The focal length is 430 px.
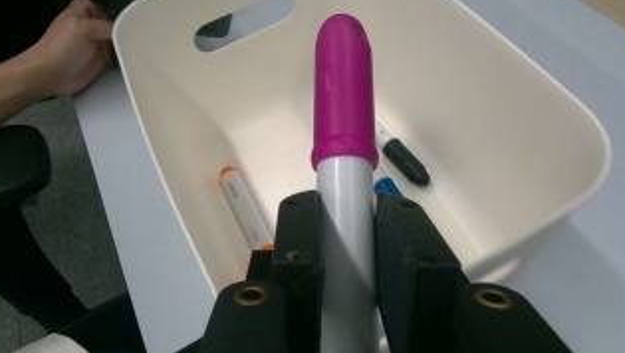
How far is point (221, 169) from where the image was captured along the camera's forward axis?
1.186 feet

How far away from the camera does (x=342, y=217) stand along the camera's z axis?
0.102 meters

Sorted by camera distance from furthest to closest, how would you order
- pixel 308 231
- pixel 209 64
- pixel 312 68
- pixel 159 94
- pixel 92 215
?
pixel 92 215, pixel 312 68, pixel 209 64, pixel 159 94, pixel 308 231

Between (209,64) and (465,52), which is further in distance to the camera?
(209,64)

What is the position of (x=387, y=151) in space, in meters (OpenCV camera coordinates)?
(0.061, -0.020, 0.351)

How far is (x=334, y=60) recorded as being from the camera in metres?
0.138

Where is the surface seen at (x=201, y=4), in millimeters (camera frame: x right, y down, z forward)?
(-79, -121, 308)

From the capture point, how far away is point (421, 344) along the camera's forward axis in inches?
2.93

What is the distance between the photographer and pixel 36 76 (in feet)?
1.321

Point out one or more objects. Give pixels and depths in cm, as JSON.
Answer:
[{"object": "magenta cap", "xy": [344, 84], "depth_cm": 13.0}, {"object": "orange-tipped marker", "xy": [243, 203], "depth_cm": 33.9}]

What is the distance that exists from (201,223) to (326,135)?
12.6 cm

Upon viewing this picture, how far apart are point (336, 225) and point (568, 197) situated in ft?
0.533

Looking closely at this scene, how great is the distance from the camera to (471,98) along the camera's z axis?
0.900 ft

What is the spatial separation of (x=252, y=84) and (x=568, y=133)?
0.816ft

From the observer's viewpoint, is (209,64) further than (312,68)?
No

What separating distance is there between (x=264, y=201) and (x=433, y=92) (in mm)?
155

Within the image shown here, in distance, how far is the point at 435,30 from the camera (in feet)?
0.911

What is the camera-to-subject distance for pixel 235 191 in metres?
0.346
